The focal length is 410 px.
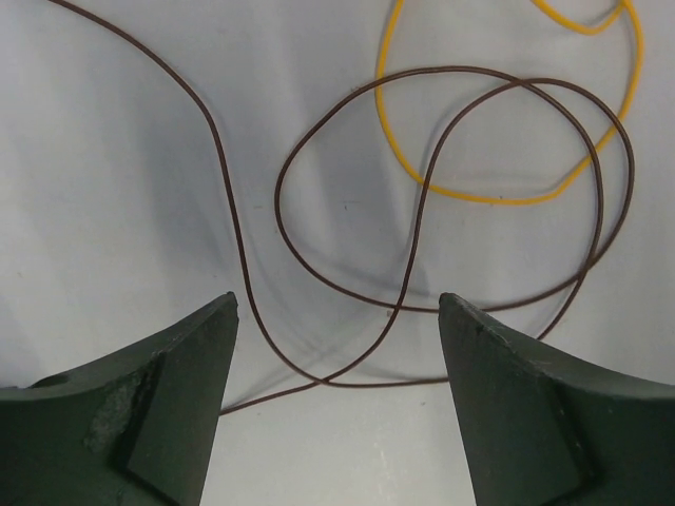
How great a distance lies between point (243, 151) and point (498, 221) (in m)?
0.099

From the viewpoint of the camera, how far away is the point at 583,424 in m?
0.061

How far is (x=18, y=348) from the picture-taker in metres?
0.169

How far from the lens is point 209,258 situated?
6.28 inches

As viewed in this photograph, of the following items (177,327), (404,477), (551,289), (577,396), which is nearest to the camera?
(577,396)

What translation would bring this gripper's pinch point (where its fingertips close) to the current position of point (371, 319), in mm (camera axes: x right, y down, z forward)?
(14, 8, 20)

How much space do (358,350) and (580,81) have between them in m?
0.131

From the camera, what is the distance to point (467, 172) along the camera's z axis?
5.99 inches

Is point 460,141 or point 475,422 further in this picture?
point 460,141

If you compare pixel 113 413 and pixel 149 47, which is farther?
pixel 149 47

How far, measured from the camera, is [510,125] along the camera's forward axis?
14.8 cm

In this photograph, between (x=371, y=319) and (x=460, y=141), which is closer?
(x=460, y=141)

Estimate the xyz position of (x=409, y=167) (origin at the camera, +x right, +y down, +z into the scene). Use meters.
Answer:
(0.025, -0.033, 0.151)

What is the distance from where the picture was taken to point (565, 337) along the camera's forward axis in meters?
0.174

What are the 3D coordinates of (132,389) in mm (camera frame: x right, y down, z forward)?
(-39, 25, 76)

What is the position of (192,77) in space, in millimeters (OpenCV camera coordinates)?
(-51, -61, 140)

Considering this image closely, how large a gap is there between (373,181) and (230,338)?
7.6 cm

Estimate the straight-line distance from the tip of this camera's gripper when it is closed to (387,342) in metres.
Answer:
0.036

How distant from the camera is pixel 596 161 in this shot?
0.151 m

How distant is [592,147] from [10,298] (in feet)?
0.758

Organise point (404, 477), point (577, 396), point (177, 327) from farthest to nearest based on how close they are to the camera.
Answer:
point (404, 477) → point (177, 327) → point (577, 396)

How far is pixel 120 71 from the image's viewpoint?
13.9 cm

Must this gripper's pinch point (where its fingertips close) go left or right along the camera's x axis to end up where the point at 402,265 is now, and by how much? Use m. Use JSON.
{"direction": "right", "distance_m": 0.026}

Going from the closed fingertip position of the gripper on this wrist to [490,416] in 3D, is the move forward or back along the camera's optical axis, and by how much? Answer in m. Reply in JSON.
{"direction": "back", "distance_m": 0.050}

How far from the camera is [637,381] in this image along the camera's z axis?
0.075 metres

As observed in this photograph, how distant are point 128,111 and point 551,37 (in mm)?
148

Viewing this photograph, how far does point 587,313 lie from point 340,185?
0.117 metres
